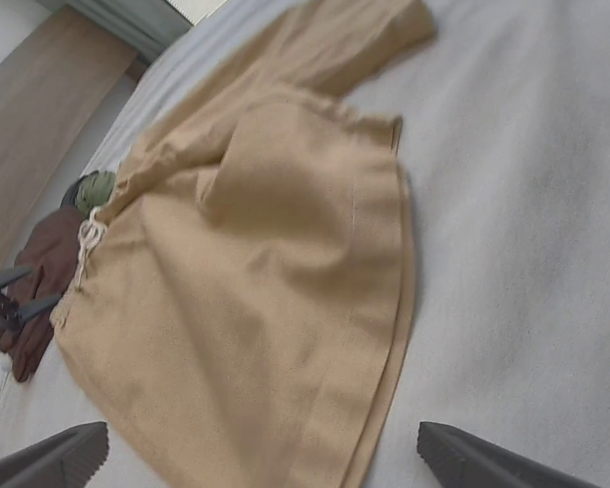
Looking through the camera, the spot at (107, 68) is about 44 inches away.
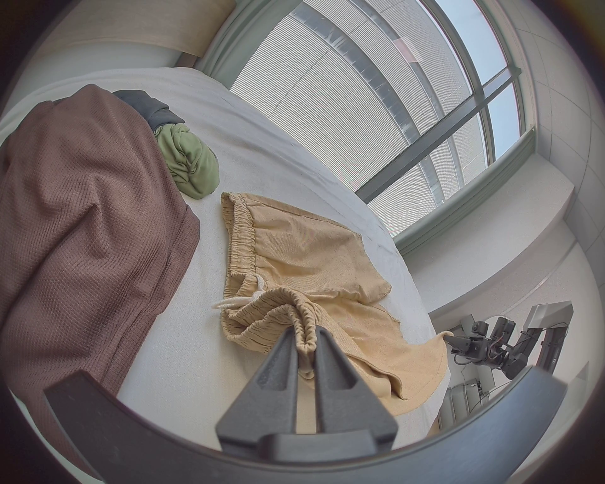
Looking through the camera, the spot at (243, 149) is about 14 inches away.
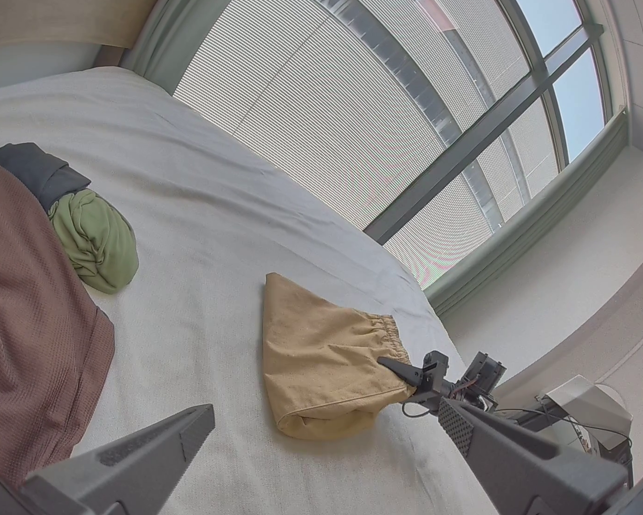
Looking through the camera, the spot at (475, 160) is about 51 inches away.
